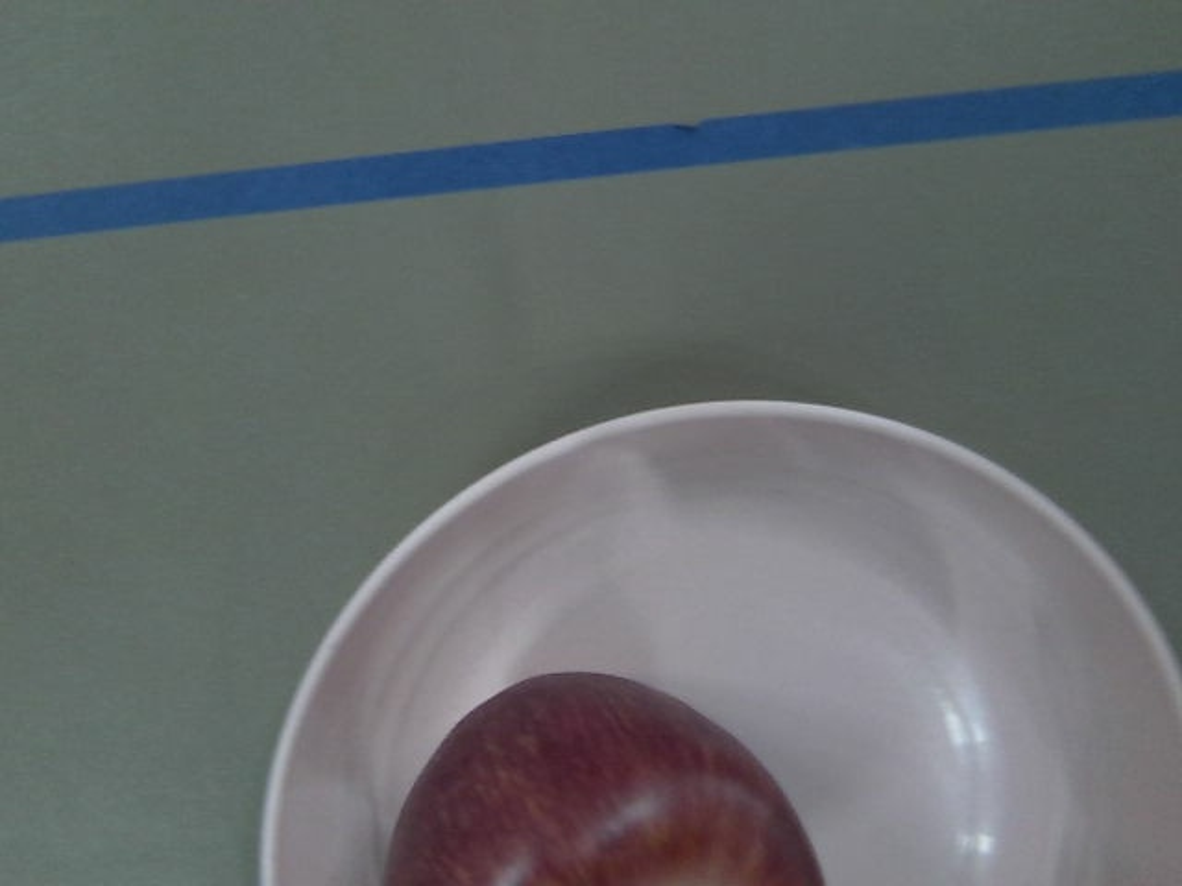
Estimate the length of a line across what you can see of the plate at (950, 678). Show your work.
True size ≈ 17.3 cm
Opposite edges: (324, 644), (1164, 644)
Size in pixels = 1164 − 324 = 840 px
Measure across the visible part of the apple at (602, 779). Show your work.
True size ≈ 6.7 cm
Opposite edges: (418, 779), (772, 779)
Size in pixels = 772 − 418 = 354 px
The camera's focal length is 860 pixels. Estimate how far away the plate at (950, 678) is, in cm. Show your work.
Distance from the camera = focal length × true size / size in pixels = 860 × 17.3 / 840 = 17.7 cm
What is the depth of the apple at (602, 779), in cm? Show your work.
Distance from the camera = focal length × true size / size in pixels = 860 × 6.7 / 354 = 16.3 cm
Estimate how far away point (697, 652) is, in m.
0.197
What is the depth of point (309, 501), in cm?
20.3
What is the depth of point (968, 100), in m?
0.192
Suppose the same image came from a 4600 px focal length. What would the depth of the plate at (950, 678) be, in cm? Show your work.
Distance from the camera = focal length × true size / size in pixels = 4600 × 17.3 / 840 = 94.7 cm
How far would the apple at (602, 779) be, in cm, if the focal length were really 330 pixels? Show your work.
Distance from the camera = focal length × true size / size in pixels = 330 × 6.7 / 354 = 6.2 cm
